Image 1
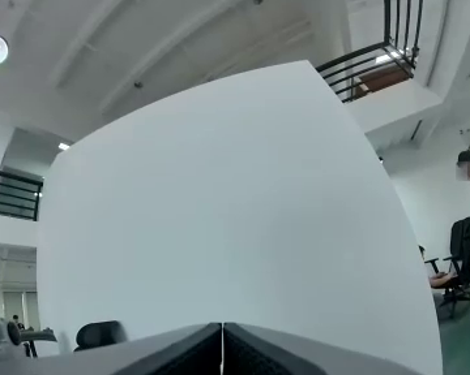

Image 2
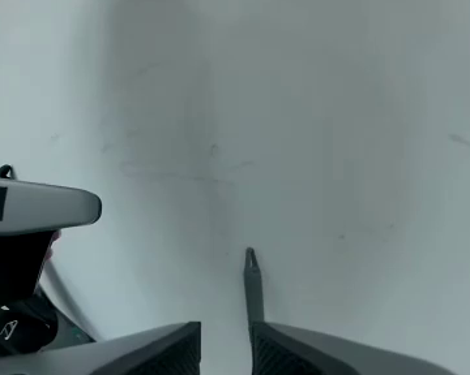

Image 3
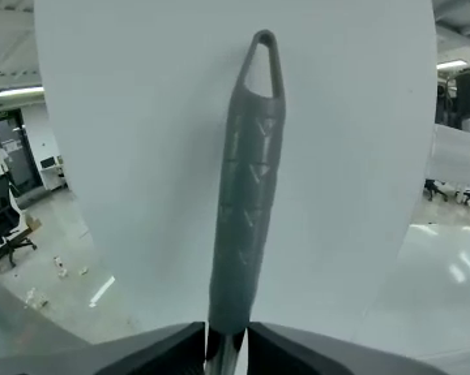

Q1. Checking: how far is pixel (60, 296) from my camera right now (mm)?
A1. 1101

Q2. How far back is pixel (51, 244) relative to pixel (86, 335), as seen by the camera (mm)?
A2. 1012

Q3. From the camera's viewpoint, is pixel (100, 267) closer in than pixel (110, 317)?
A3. no

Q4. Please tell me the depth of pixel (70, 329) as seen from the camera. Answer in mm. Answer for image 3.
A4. 851

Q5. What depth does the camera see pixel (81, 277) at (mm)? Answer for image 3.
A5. 1320

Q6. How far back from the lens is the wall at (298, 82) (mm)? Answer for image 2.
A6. 155

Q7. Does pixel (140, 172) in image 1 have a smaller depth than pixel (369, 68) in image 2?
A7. no

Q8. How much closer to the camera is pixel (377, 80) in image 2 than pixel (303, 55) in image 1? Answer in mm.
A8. 4410

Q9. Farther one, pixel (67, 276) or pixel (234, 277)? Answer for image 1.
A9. pixel (67, 276)

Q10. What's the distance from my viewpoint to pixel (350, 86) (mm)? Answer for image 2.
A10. 141

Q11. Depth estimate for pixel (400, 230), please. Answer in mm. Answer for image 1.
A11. 469

